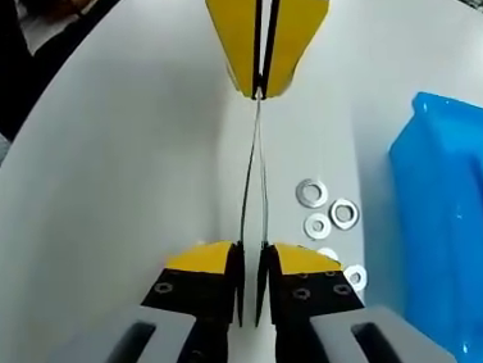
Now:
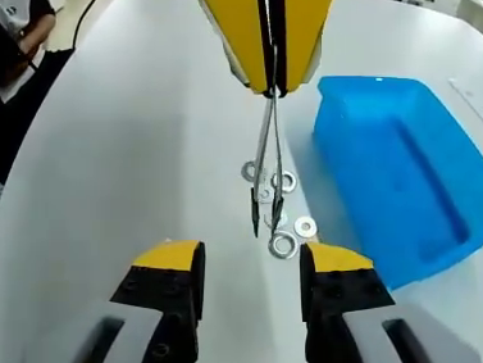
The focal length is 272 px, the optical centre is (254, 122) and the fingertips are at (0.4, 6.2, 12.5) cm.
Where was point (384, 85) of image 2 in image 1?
[477, 116]
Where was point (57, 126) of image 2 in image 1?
[82, 85]
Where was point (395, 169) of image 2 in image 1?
[465, 218]
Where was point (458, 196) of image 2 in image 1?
out of view
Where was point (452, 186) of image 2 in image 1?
out of view
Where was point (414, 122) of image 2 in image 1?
out of view
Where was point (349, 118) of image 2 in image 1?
[437, 147]
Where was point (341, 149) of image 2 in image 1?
[418, 181]
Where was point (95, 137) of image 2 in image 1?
[123, 106]
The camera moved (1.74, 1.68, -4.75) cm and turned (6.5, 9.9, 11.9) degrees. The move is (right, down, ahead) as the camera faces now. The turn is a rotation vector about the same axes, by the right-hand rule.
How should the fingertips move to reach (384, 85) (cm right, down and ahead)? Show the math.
Same point in image 1: (477, 116)
Lens distortion: too large to triangulate
Depth by eye ≈ 23.0 cm
Right of the camera ≈ 12.1 cm
Down from the camera ≈ -3.5 cm
Offset = (right, down, depth) − fingertips = (12.1, -3.5, 23.0) − (0.4, 6.2, 12.5) = (11.7, -9.7, 10.5) cm
Between the fingers? no
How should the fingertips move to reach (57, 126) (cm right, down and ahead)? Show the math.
Same point in image 1: (82, 85)
Lens distortion: too large to triangulate
Depth by eye ≈ 21.5 cm
Right of the camera ≈ -19.3 cm
Down from the camera ≈ 0.4 cm
Offset = (right, down, depth) − fingertips = (-19.3, 0.4, 21.5) − (0.4, 6.2, 12.5) = (-19.7, -5.8, 9.0) cm
Between the fingers? no
